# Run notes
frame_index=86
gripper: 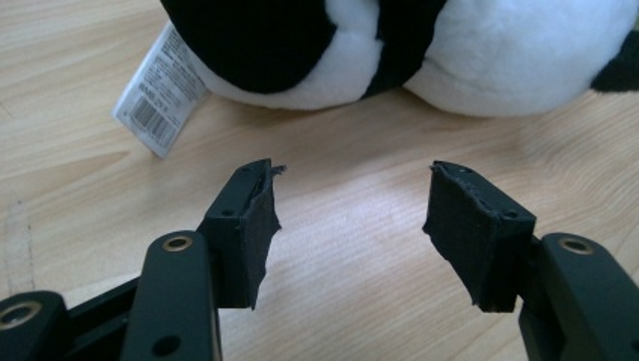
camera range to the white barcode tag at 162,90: 6.2 in
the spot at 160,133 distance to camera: 6.4 in
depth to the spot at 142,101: 5.9 in
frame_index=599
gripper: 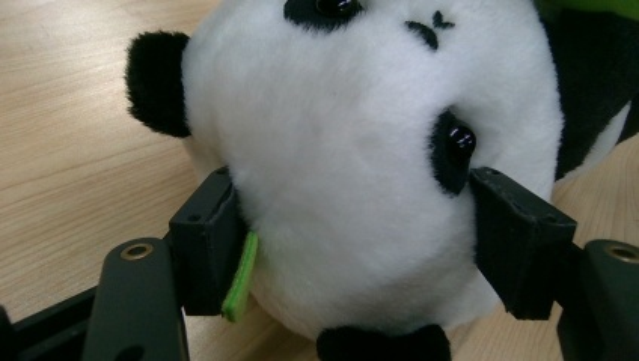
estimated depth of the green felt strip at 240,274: 3.1 in
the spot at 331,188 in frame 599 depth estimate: 3.5 in
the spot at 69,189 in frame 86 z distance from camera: 6.0 in
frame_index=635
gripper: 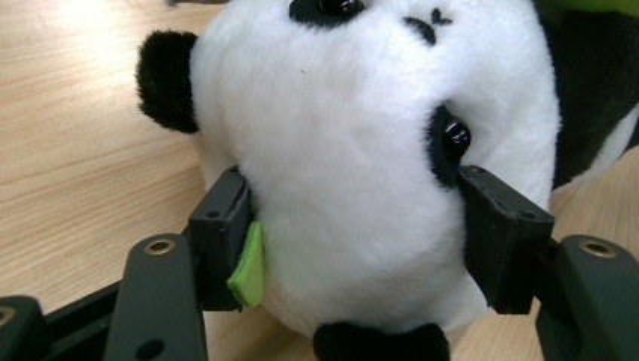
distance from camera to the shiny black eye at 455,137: 3.6 in
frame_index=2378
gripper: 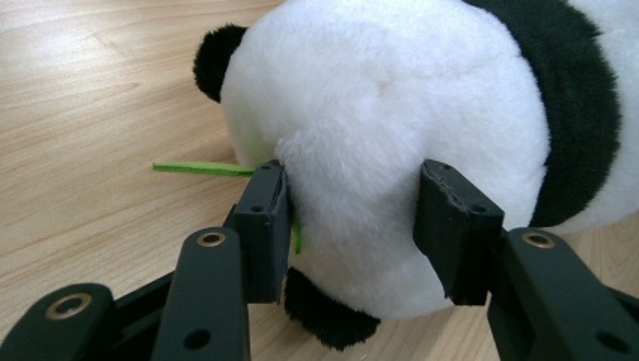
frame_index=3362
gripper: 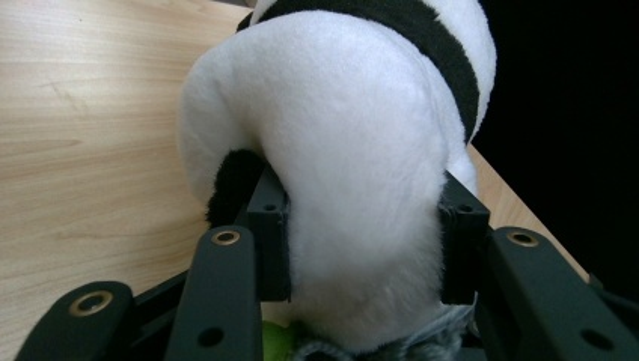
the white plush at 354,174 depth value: 3.1 in
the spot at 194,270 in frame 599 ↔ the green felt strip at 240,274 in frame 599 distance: 0.5 in
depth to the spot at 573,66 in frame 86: 5.4 in
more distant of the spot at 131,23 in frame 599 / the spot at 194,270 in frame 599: the spot at 131,23 in frame 599
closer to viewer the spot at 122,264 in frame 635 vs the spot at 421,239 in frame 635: the spot at 421,239 in frame 635
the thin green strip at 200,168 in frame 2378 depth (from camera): 6.0 in
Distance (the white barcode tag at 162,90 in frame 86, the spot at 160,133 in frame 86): 0.8 in
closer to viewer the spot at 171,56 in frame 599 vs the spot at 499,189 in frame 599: the spot at 499,189 in frame 599
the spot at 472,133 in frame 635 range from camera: 3.8 in
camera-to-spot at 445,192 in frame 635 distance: 3.1 in
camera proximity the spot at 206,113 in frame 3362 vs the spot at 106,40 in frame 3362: the spot at 206,113 in frame 3362
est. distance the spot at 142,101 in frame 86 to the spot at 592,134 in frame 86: 9.9 in
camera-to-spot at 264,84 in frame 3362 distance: 3.4 in
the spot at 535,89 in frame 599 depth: 3.8 in
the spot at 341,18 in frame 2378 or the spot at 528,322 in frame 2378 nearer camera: the spot at 528,322 in frame 2378
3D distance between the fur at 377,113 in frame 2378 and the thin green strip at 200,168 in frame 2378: 3.5 in
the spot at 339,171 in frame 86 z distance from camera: 6.7 in
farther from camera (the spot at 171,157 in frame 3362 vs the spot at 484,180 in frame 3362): the spot at 484,180 in frame 3362
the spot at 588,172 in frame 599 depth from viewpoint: 9.4 in
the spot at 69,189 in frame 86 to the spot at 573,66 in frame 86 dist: 9.1 in
